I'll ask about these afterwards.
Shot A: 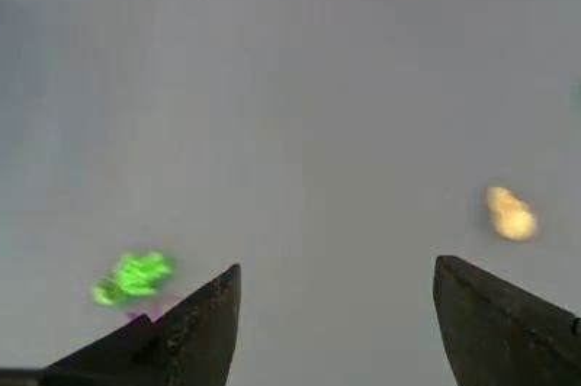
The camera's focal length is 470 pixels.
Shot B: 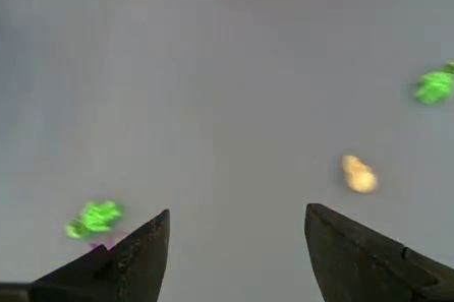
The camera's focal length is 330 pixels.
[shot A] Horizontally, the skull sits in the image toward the right.
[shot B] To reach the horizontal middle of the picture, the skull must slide left.
